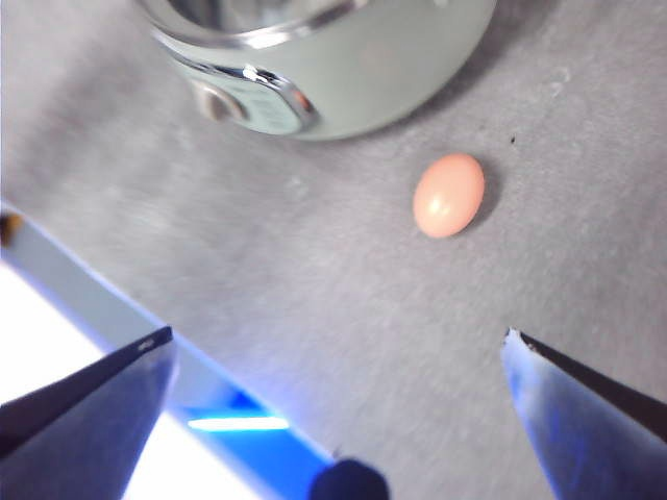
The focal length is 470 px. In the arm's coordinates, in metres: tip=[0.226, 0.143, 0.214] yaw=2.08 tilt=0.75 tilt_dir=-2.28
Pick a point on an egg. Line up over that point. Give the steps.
Egg: at (450, 188)
Going straight down, the gripper lands at: (428, 379)
Offset right in the image ~ 0.025 m
Offset up in the image ~ 0.116 m
Image right, in the arm's axes = (cos(yaw), sin(yaw)) = (cos(2.08), sin(2.08)) = (-0.487, 0.873)
Image up, in the arm's axes = (-sin(yaw), cos(yaw)) = (-0.873, -0.487)
Move = offset right * image right + offset up * image up = 0.025 * (-0.487, 0.873) + 0.116 * (-0.873, -0.487) = (-0.113, -0.035) m
Goal = tip + move = (0.226, 0.143) + (-0.113, -0.035) = (0.113, 0.108) m
Length of the move = sqrt((-0.113)**2 + (-0.035)**2) = 0.118 m
Lined up before the move (within 0.02 m)? 0.118 >= 0.02, so no
